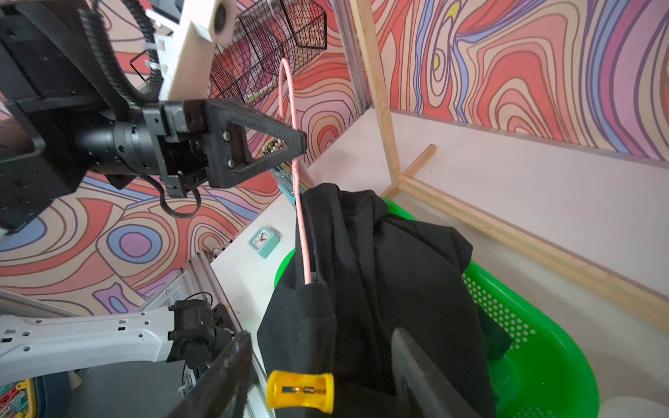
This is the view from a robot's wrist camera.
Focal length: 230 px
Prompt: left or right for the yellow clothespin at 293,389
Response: Left

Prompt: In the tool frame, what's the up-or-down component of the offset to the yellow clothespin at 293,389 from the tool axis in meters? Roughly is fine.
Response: 0.04 m down

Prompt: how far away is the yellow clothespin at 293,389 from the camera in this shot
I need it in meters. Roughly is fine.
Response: Roughly 0.11 m

